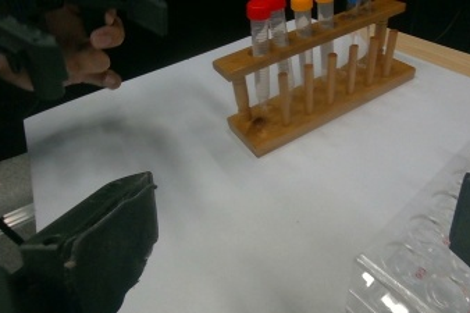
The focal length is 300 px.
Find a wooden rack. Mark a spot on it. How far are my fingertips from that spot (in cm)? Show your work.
Where the fingertips would meet: at (295, 184), depth ≈ 11.2 cm
Wooden rack: at (306, 106), depth ≈ 32.8 cm
Ahead = object depth − fingertip depth = 32.8 − 11.2 = 21.6 cm
Right of the fingertips ≈ 2.9 cm
Down from the fingertips ≈ -7.2 cm
Straight-line distance = √(ahead² + right² + down²) = √(21.6² + 2.9² + (-7.2)²) = 23.0 cm
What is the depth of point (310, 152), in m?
0.315
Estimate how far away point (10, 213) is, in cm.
117.8
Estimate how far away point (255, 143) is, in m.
0.311
